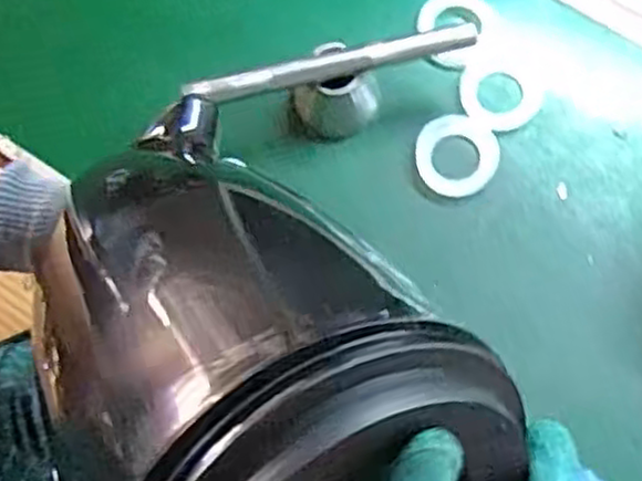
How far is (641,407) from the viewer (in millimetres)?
516

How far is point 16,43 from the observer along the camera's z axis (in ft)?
2.572

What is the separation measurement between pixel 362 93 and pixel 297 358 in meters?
0.419

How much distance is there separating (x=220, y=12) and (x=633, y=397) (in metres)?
0.498

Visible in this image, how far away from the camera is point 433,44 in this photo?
53.5 cm

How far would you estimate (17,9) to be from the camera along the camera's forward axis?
0.755 meters

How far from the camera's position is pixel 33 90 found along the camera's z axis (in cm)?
81.8

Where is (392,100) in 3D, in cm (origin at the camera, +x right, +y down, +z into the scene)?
(5.3, -10.4, 58.9)

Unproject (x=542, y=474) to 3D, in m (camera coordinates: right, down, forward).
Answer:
(0.065, 0.068, 0.231)

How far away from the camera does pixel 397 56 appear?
1.757 feet

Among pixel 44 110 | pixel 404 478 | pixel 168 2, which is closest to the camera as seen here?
pixel 404 478

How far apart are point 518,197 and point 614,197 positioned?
0.069 metres

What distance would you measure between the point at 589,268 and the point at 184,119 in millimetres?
333

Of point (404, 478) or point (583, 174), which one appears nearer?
point (404, 478)

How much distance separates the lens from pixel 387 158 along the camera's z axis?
58.3cm

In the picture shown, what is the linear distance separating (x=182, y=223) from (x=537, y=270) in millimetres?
305

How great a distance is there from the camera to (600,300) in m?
0.546

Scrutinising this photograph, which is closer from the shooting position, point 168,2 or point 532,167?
point 532,167

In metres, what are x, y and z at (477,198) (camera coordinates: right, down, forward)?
(0.114, -0.031, 0.575)

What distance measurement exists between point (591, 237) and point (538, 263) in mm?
43

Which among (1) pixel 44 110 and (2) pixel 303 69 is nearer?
(2) pixel 303 69

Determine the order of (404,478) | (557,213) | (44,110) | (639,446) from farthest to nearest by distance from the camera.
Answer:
(44,110)
(557,213)
(639,446)
(404,478)

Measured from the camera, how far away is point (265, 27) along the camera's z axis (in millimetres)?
767
